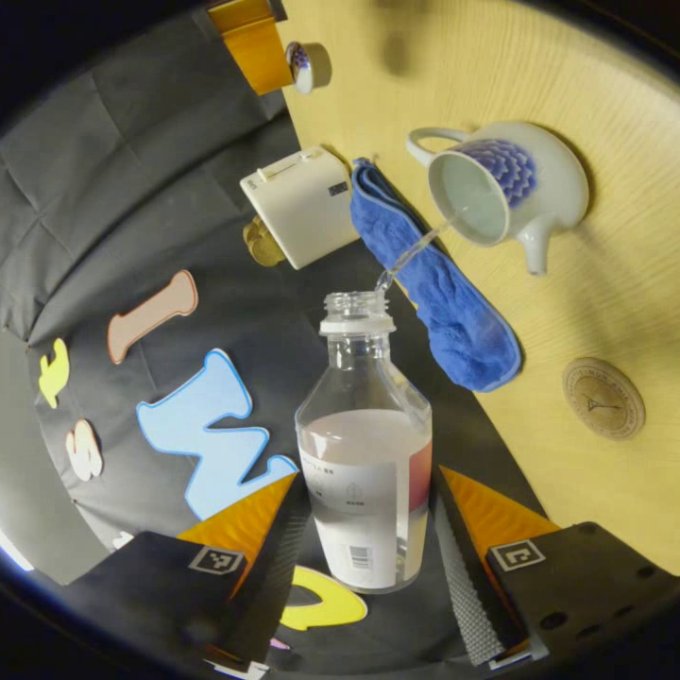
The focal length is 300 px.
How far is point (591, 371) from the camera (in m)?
0.210
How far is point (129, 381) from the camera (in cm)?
59.5
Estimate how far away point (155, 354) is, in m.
0.606
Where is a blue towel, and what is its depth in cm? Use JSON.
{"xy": [472, 341], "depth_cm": 36.4}
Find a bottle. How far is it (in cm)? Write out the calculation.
Pixel: (363, 418)
Edges: (298, 442), (431, 442)
Apparent span = 431 - 298 = 133 px
Physical span ~ 5.1 cm
Distance from the camera = focal length * physical span / apparent span = 300 * 5.1 / 133 = 11.5 cm
